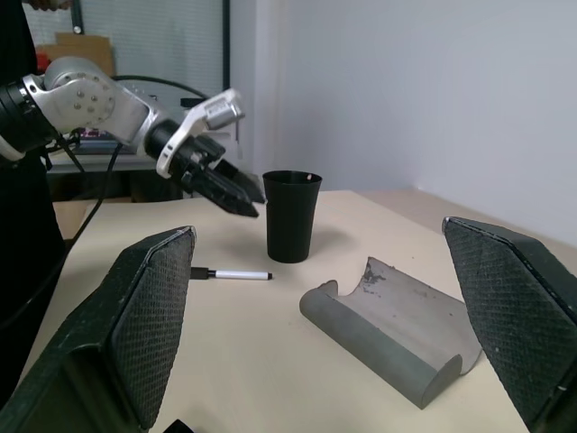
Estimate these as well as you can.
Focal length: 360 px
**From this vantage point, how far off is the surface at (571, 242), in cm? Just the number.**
57.2

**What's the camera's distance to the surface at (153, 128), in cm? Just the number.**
38.0

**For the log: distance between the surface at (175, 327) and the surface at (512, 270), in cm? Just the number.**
7.4

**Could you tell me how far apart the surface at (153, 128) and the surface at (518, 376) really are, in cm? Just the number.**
38.3

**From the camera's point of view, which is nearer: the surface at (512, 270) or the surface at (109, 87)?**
surface at (512, 270)

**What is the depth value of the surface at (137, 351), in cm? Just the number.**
6.4

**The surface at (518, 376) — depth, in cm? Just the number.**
7.0

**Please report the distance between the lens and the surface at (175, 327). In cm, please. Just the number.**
8.3

